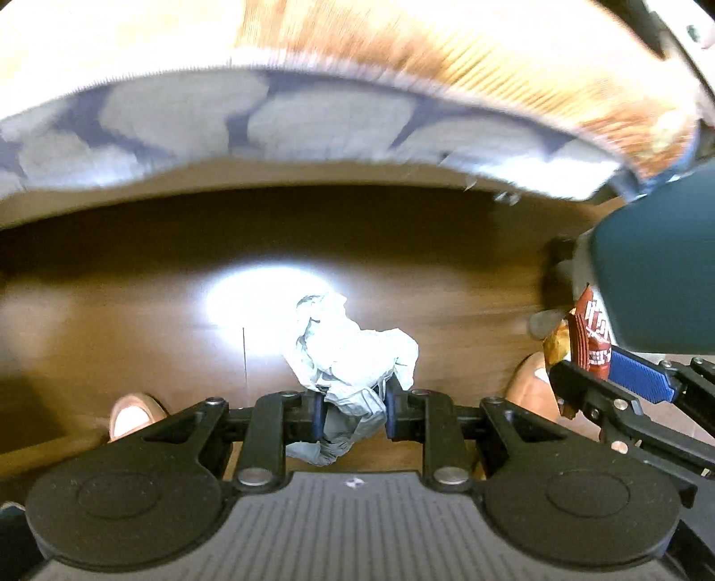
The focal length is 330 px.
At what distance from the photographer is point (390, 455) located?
46.9 centimetres

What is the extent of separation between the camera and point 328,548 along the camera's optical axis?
4.1 cm

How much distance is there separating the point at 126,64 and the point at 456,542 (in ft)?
0.716

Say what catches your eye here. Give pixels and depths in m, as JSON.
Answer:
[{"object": "crumpled pale grey tissue", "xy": [353, 358], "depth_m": 0.117}, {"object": "dark wooden floor", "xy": [134, 286], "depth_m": 0.434}, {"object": "wrapper", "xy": [592, 338], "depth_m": 0.135}]

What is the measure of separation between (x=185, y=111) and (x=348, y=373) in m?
0.173

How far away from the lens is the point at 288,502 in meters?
0.052

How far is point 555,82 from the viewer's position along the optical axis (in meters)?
0.159

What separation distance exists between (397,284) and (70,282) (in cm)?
54.5

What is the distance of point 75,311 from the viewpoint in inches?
16.10

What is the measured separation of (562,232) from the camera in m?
0.572

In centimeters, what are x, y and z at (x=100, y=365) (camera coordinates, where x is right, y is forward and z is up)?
(-40.3, 41.0, -10.6)

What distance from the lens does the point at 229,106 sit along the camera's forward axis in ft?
0.537

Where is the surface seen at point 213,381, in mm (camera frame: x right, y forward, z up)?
(-205, 440, -119)

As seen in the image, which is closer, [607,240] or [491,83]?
[491,83]

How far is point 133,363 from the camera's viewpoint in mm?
421

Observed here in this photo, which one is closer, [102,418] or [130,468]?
[130,468]

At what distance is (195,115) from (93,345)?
0.445 metres

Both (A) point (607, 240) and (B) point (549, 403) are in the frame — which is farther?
(B) point (549, 403)
